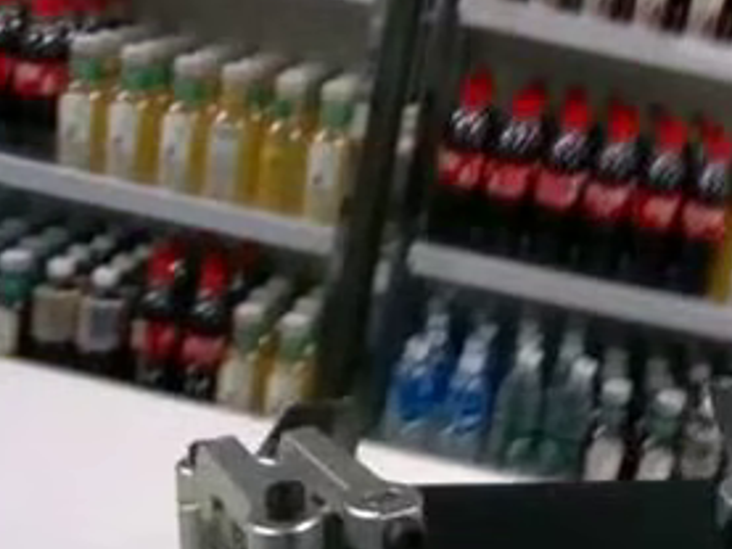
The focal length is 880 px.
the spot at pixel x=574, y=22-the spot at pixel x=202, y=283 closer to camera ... spot at pixel x=574, y=22
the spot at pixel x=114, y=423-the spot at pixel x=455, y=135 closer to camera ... spot at pixel x=114, y=423
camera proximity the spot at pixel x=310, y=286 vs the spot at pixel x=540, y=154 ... spot at pixel x=540, y=154
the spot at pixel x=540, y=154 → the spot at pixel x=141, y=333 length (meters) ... 0.64
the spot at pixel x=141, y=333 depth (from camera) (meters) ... 1.37
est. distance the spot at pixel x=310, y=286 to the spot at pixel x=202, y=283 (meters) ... 0.20
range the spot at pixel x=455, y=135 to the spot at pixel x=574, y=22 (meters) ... 0.23
